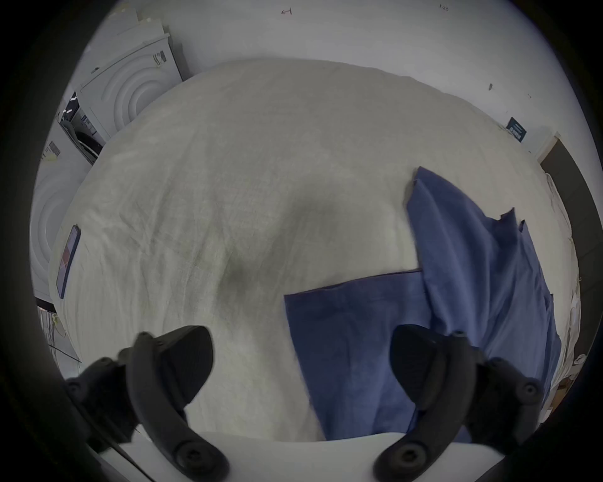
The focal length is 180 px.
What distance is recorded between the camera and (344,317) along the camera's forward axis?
0.125 metres

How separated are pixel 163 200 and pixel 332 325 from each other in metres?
0.233

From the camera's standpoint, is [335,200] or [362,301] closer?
[362,301]

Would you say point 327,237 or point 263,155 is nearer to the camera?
point 327,237

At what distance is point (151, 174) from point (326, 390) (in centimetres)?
34.6

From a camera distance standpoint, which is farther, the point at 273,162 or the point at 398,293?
the point at 273,162

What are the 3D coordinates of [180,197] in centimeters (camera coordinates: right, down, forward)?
(-14.4, -5.3, 17.5)

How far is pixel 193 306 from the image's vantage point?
0.429ft

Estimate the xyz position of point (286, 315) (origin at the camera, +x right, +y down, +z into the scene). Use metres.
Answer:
(-0.012, 0.057, 0.129)

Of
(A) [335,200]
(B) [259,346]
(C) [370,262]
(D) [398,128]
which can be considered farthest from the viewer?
(D) [398,128]

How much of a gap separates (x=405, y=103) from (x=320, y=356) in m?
0.482

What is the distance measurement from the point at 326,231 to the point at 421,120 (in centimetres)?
32.5

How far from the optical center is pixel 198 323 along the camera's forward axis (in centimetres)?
12.6

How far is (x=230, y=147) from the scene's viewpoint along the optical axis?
7.91 inches

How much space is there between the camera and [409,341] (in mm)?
70

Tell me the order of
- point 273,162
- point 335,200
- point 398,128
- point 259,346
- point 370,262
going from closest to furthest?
point 259,346, point 370,262, point 335,200, point 273,162, point 398,128

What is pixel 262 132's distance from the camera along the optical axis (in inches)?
8.29

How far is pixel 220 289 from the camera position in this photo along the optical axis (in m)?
0.137

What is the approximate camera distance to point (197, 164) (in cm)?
19.3

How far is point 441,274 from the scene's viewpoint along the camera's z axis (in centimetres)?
13.3

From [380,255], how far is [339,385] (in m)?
0.112

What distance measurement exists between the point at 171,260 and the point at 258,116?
23.9 cm

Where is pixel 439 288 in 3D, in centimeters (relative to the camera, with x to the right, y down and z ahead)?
(12.6, 4.3, 12.9)
